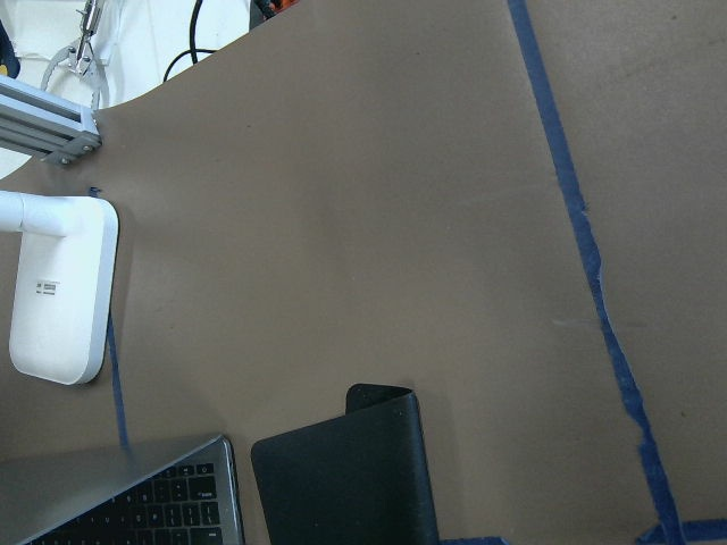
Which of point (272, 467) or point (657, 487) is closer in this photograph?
point (657, 487)

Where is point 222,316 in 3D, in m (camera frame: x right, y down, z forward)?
(-0.114, 0.036, 0.419)

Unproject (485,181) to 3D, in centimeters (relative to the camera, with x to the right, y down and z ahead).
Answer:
(7.6, -5.7, 33.2)

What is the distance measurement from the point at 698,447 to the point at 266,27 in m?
0.412

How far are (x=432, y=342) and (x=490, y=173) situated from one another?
0.114 meters

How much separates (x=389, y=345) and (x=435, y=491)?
9.5cm

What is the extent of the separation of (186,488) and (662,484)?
0.326 metres

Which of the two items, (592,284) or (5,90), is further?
(5,90)

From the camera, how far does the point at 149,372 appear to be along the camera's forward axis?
0.449 m

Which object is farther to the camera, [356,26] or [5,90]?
[5,90]

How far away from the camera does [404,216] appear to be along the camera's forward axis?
35.5cm

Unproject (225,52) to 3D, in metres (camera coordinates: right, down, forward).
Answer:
(-0.117, -0.183, 0.441)

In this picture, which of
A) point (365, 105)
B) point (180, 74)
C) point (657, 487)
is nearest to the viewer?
point (657, 487)

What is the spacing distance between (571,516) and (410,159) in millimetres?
238

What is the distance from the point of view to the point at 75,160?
51.3 centimetres

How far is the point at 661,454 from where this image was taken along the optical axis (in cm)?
27.7

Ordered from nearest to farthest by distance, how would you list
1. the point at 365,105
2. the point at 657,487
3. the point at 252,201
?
the point at 657,487, the point at 365,105, the point at 252,201

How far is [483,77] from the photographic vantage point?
33.9 cm

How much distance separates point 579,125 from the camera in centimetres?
31.0

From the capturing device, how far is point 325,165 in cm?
38.8

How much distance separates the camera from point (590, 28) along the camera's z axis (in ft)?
1.023

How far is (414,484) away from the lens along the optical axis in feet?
1.059

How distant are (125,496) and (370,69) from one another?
0.395 m
